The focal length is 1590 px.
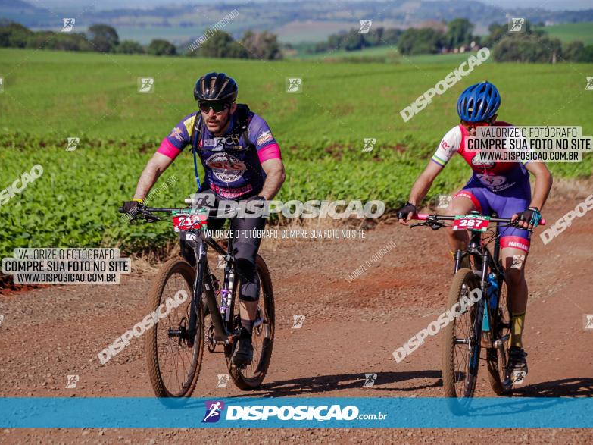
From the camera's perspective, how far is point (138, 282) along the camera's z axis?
842 inches

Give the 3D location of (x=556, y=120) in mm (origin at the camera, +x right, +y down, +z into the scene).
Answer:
(12296, -4840, 75521)

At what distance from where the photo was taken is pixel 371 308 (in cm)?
1975

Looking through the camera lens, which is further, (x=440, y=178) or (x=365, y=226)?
(x=440, y=178)

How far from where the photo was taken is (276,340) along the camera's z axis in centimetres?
1714

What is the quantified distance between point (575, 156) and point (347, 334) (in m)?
30.2

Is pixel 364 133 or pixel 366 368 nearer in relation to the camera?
pixel 366 368

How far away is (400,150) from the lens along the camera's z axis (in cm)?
5619

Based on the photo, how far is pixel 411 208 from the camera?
1293 centimetres

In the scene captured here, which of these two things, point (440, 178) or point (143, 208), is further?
point (440, 178)

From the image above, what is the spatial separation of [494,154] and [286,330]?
486 centimetres

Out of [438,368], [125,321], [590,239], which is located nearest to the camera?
[438,368]

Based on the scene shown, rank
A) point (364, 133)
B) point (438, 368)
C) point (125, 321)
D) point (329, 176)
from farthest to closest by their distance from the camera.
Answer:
point (364, 133)
point (329, 176)
point (125, 321)
point (438, 368)

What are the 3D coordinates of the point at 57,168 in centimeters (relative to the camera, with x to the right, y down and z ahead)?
(-494, -111, 3293)

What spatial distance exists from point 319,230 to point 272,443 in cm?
1595

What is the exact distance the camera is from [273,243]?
1014 inches

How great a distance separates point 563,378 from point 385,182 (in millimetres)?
17655

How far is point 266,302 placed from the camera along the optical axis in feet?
47.8

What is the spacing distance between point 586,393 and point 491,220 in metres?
2.29

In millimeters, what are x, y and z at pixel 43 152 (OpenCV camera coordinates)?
(-6790, -1870, 42801)

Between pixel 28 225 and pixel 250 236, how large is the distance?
960 cm

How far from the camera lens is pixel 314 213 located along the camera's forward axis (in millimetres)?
28657

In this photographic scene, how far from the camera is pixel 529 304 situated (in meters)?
20.0
